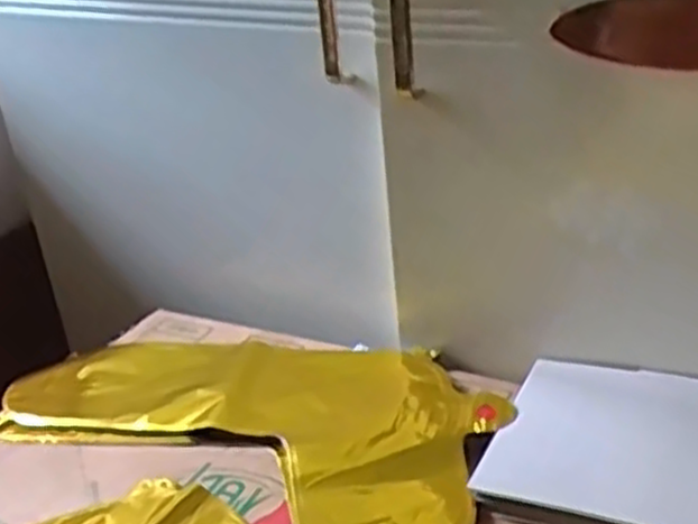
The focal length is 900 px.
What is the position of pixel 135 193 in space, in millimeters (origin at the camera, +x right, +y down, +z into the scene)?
(-349, -111, 1491)

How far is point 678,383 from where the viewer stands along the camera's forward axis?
2.132 feet

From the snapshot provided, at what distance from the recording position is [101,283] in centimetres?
123.7

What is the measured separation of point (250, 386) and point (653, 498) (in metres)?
0.324

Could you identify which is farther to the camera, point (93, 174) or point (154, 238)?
point (154, 238)

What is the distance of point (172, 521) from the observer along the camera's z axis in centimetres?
58.4

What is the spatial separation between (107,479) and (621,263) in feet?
1.460

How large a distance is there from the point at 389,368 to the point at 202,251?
3.104 feet

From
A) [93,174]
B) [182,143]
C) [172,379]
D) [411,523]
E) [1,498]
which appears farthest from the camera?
[182,143]

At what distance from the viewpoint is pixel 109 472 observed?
2.143 ft

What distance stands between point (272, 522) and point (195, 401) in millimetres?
160

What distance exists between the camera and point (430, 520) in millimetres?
566

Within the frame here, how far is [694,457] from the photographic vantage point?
57.9cm

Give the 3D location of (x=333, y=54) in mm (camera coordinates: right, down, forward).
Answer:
(-11, -161, 702)

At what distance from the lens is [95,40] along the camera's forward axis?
1.302 m

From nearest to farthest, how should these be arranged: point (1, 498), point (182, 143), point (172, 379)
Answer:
point (1, 498) → point (172, 379) → point (182, 143)

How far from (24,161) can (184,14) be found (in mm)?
399

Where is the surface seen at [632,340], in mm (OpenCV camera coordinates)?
(242, 67, 755)

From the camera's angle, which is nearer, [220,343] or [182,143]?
[220,343]

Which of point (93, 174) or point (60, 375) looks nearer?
point (60, 375)

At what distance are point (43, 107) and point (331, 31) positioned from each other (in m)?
0.653

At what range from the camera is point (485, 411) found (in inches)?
25.60

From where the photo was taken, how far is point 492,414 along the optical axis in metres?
0.645
